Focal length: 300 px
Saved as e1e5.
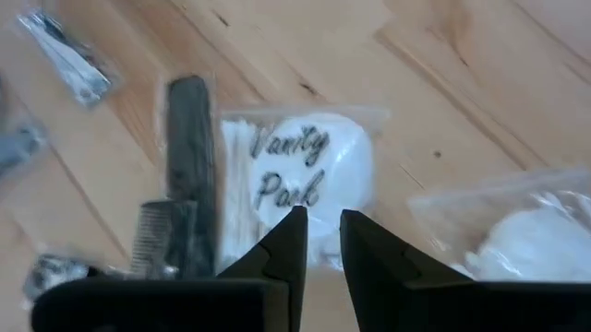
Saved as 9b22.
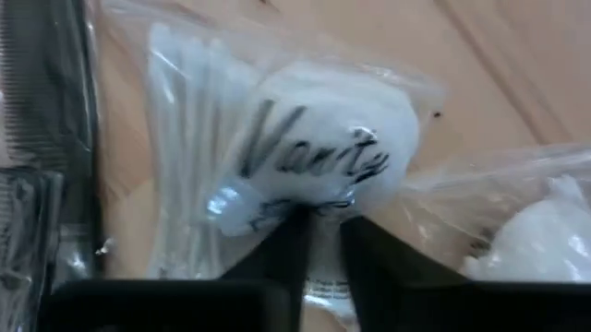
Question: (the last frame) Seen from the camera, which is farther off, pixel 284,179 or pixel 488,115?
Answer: pixel 488,115

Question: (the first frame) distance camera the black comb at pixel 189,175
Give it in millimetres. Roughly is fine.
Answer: 179

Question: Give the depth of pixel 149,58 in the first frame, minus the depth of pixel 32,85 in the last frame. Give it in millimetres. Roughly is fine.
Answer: 91

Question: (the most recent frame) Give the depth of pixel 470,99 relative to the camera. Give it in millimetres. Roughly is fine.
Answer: 119

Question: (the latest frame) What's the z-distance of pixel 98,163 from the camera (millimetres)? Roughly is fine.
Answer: 111

